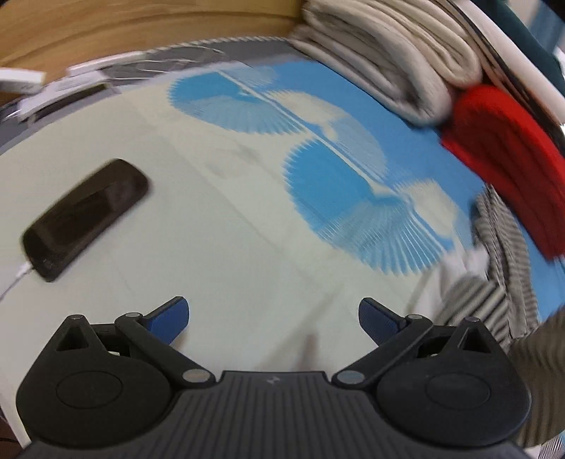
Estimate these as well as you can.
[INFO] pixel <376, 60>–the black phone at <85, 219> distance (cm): 76.8
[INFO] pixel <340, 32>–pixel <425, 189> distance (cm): 56.3
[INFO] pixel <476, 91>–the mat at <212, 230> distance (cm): 75.7
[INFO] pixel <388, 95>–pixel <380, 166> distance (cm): 34.4
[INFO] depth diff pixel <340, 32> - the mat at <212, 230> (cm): 32.7
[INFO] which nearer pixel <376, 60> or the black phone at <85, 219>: black phone at <85, 219>
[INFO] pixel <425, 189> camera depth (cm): 41.1
